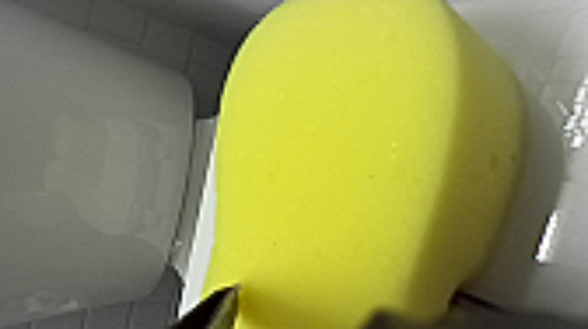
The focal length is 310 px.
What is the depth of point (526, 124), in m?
0.11
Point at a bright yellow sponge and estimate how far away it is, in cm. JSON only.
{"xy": [369, 134], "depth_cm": 9.0}
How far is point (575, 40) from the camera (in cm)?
10.4
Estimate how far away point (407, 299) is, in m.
0.08
